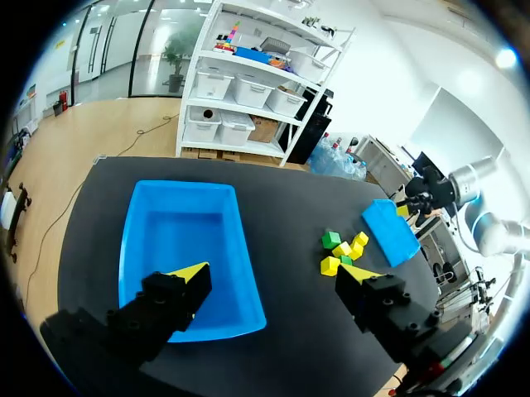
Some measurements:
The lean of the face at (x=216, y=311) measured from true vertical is 90 deg.
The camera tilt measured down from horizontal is 42 deg.
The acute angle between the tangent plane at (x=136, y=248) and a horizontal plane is 85 deg.
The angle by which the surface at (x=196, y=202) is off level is 88 deg.
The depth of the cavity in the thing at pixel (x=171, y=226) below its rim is 0.069 meters.
